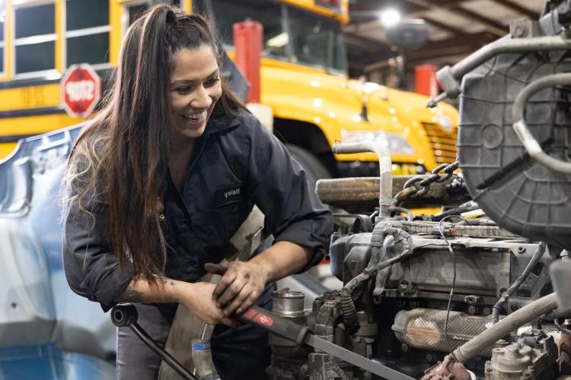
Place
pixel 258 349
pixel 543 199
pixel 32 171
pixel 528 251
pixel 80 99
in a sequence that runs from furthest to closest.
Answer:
1. pixel 80 99
2. pixel 32 171
3. pixel 258 349
4. pixel 528 251
5. pixel 543 199

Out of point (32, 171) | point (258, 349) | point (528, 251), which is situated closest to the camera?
point (528, 251)

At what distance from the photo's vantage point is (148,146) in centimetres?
170

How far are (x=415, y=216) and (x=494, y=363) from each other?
2.64 feet

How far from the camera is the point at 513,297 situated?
62.9 inches

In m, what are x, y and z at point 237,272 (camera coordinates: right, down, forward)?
(-0.11, 0.20, 1.65)

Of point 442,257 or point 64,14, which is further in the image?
point 64,14

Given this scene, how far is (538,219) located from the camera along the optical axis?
4.09 ft

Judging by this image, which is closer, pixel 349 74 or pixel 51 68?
pixel 51 68

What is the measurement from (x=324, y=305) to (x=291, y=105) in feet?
10.3

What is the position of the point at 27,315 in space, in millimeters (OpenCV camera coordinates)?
(-959, 469, 2574)

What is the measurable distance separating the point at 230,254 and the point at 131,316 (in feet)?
1.05

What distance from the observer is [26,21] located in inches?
205

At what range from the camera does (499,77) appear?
1.29m

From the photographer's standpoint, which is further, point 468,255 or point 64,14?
point 64,14

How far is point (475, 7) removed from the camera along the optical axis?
10984 millimetres

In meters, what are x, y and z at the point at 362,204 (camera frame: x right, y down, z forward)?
(0.27, 0.05, 2.38)

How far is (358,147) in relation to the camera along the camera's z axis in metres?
2.11

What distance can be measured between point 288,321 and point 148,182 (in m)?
0.48

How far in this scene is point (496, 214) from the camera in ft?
4.25

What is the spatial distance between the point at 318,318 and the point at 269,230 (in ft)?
1.11

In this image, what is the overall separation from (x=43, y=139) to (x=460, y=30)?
432 inches

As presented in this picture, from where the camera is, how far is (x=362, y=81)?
5.24 m
